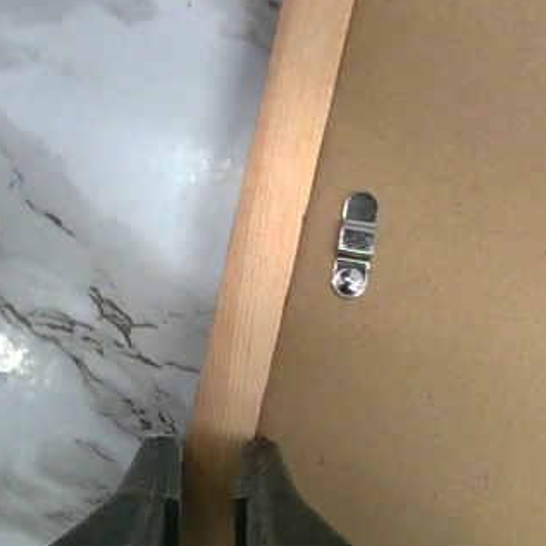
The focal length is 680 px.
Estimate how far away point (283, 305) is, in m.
0.142
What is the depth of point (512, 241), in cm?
15.0
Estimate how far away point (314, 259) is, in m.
0.151
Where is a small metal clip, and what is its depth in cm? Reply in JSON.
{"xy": [362, 209], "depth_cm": 14.9}
